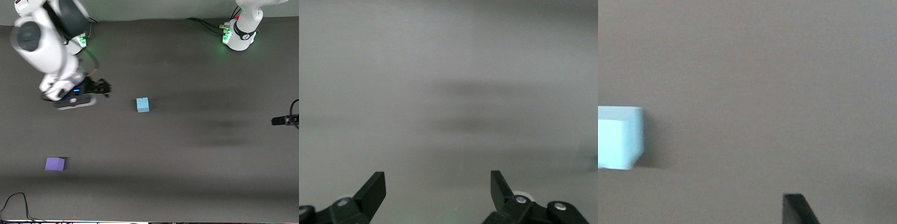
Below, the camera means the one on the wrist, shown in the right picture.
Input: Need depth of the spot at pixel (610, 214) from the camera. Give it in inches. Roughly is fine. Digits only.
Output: 21
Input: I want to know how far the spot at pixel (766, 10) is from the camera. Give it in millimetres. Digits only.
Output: 468
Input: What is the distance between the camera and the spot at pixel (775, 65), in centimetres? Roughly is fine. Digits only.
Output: 49
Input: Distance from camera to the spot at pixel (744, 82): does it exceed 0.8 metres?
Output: No
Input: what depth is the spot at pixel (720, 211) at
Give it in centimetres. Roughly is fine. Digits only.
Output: 54
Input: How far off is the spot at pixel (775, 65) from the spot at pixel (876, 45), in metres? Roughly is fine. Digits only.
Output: 0.12
